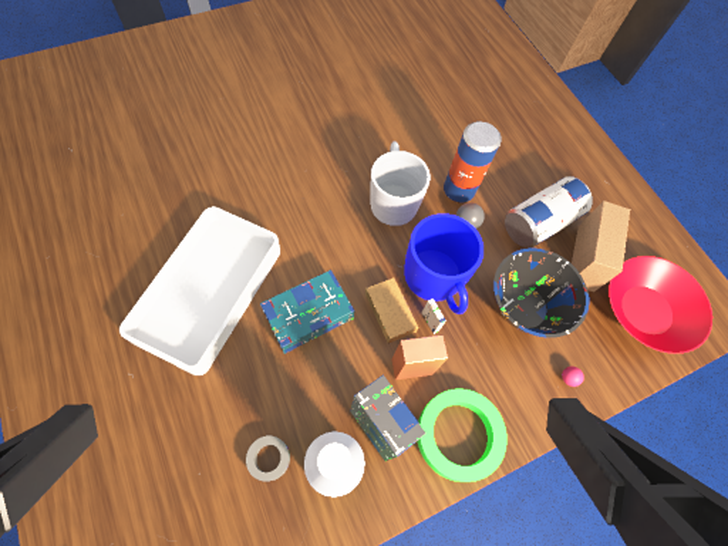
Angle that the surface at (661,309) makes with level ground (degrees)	1
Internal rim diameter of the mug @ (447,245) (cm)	8.7
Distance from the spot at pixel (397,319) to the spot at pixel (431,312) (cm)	4.8
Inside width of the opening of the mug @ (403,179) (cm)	7.8
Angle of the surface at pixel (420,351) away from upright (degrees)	90
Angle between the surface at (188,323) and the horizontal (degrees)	0
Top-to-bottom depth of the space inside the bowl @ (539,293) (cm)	6.1
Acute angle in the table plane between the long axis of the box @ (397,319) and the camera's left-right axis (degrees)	66
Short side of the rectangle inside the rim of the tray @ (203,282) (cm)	11.1
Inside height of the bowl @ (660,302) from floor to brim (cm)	3.0
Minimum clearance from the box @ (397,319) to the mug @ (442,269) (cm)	1.8
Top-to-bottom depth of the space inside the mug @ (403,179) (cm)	7.5
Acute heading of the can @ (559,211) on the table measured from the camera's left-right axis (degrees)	33
